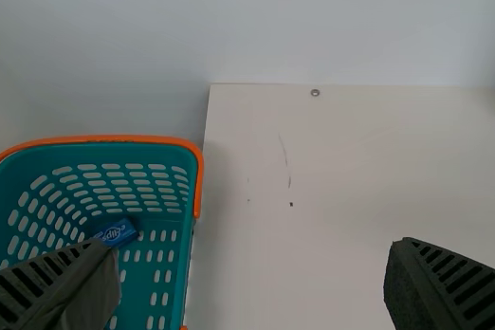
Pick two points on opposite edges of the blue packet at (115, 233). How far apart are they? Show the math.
True size ≈ 4.2 cm
Opposite edges: (110, 223), (121, 246)
Size in pixels = √((121 − 110)² + (246 − 223)²) = 25 px
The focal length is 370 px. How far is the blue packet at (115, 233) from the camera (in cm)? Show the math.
Depth = focal length × true size / size in pixels = 370 × 4.2 / 25 = 62.2 cm
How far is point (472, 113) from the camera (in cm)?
57.6
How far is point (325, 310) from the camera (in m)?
0.439
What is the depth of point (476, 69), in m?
0.572
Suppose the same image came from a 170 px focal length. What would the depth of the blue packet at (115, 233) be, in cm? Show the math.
Depth = focal length × true size / size in pixels = 170 × 4.2 / 25 = 28.6 cm
